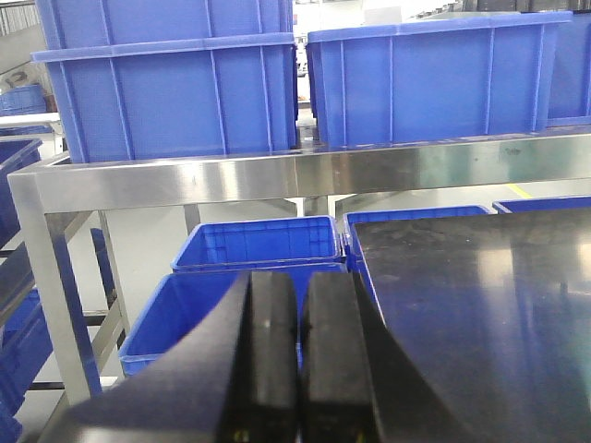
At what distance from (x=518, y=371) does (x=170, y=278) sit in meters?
0.83

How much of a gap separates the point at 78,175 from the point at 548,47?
0.66 metres

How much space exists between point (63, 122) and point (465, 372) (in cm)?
59.3

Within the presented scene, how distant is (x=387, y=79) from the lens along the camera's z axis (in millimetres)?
635

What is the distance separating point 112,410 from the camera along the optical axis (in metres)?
0.06

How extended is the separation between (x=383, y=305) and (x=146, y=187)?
359 millimetres

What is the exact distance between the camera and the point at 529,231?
1.841ft

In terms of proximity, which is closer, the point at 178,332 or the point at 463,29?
the point at 463,29

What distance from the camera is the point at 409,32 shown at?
614 mm

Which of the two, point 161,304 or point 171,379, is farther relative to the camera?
point 161,304

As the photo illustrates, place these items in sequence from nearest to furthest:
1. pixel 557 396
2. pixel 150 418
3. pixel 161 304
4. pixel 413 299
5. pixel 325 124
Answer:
1. pixel 150 418
2. pixel 557 396
3. pixel 413 299
4. pixel 325 124
5. pixel 161 304

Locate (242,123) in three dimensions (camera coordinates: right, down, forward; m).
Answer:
(-0.060, -0.107, 0.639)

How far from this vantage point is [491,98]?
0.64 metres

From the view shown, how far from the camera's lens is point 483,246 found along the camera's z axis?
53.0cm

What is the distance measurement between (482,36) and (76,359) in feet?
2.44

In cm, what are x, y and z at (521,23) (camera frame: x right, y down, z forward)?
(31.3, -23.4, 61.1)

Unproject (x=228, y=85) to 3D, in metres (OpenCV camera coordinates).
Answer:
(-0.078, -0.156, 0.625)

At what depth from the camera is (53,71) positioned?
2.045ft

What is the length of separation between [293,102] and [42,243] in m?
0.41

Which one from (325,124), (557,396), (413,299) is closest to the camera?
(557,396)

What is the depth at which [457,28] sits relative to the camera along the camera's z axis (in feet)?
2.00

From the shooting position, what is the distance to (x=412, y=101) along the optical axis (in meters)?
0.65

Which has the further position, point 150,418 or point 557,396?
point 557,396
